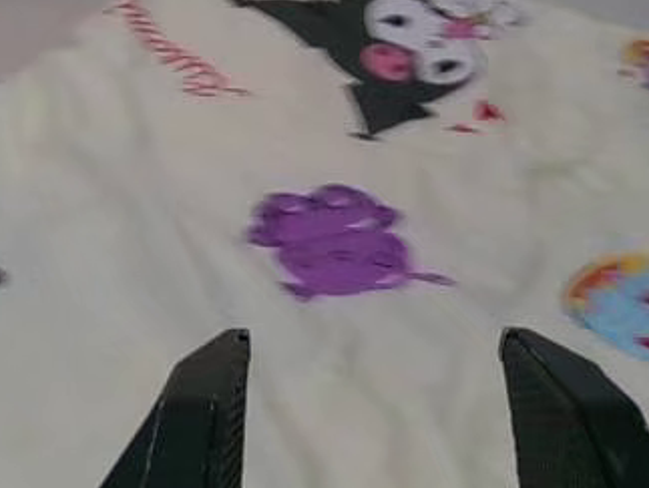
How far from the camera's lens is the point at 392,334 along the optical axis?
1.218 feet

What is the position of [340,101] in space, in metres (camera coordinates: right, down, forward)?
(0.011, -0.101, 0.578)

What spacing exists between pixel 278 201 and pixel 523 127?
236 millimetres

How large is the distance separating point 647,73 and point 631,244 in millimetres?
250

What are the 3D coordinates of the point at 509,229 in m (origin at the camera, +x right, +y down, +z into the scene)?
(0.108, -0.008, 0.482)

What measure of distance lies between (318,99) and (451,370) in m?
0.269

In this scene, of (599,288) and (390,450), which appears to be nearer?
(390,450)

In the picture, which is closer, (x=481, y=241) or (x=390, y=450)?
(x=390, y=450)

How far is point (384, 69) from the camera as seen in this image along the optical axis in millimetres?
628

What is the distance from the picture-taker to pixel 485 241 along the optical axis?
1.523ft

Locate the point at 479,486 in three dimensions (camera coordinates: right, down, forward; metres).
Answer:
(0.059, 0.092, 0.310)

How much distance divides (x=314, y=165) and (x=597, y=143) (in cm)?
23.6

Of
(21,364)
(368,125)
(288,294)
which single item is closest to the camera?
(21,364)

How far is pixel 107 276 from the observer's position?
14.39 inches

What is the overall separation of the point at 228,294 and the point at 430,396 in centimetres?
10.1

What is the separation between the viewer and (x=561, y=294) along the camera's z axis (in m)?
0.436

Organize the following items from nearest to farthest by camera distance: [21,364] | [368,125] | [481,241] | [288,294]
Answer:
[21,364]
[288,294]
[481,241]
[368,125]

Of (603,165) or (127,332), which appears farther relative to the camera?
(603,165)

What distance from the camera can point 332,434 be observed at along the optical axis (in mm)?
315

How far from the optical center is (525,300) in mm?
424

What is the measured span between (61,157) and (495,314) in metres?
0.244

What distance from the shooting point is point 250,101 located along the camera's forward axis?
0.549m

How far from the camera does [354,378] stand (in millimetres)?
343
